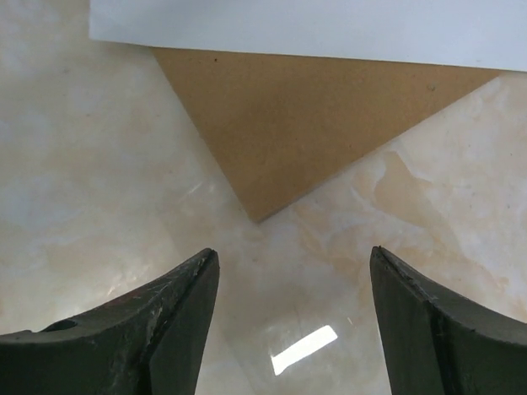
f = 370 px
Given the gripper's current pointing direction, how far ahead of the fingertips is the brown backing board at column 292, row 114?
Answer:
2.5in
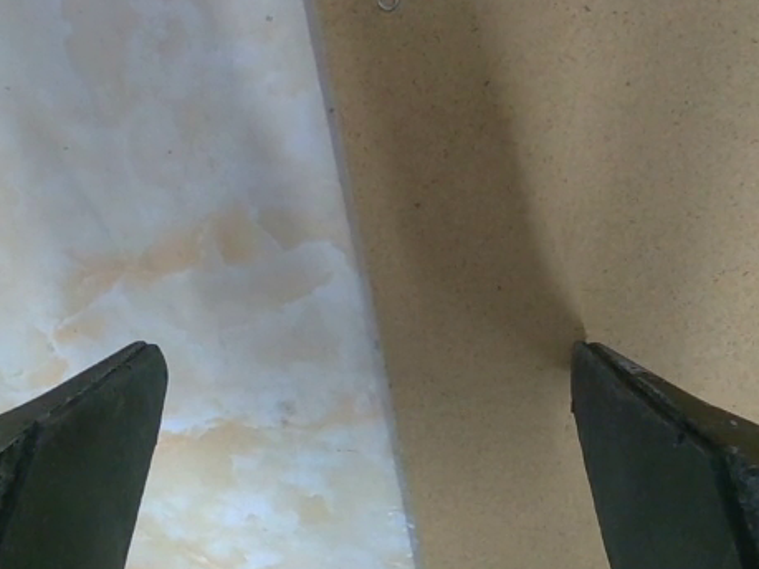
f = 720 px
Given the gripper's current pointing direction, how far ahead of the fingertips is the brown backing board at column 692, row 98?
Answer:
0.9in
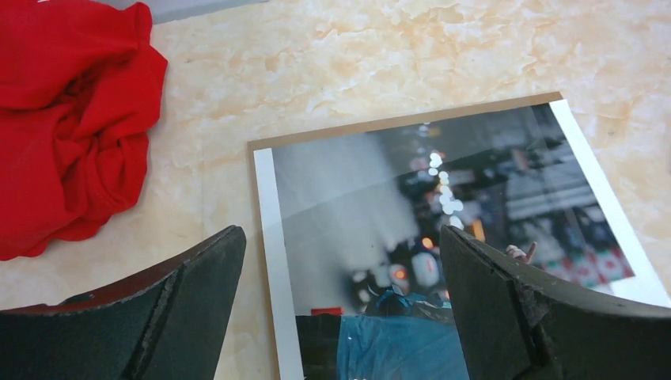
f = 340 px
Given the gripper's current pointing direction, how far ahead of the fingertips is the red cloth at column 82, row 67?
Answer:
6.8in
